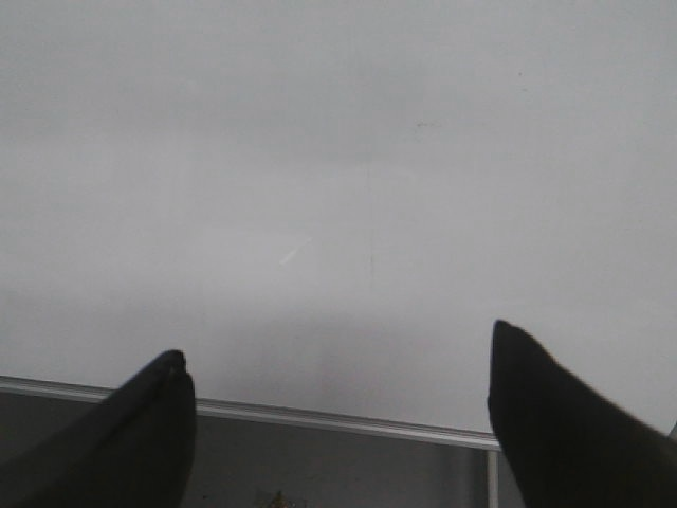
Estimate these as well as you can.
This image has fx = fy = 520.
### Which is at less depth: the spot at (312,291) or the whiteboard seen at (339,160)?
whiteboard seen at (339,160)

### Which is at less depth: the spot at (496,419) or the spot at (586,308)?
spot at (496,419)

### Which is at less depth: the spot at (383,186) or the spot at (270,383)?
spot at (383,186)

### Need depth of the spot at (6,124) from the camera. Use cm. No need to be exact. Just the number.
31

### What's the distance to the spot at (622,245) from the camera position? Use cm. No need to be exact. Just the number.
31

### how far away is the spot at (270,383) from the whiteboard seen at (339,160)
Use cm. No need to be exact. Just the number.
19

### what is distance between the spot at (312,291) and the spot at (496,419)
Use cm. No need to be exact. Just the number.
25

